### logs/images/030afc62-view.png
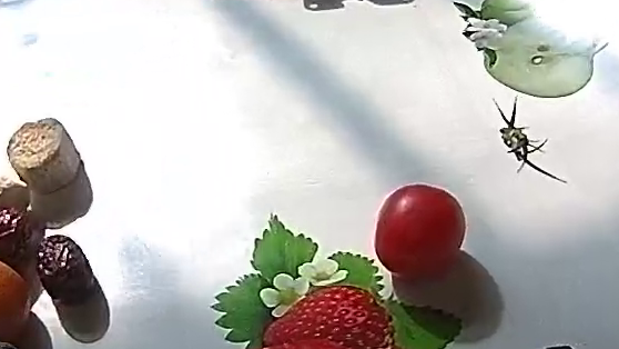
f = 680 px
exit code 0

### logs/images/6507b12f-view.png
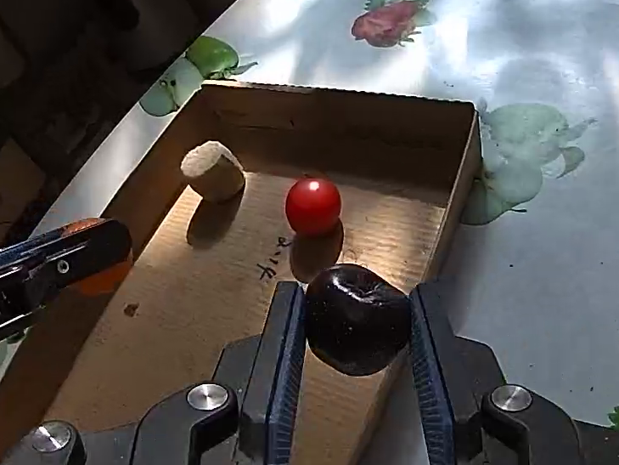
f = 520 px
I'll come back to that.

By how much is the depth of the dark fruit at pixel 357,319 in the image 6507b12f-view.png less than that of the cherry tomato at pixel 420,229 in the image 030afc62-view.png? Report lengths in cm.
10
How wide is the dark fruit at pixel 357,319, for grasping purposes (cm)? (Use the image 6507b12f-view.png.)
3
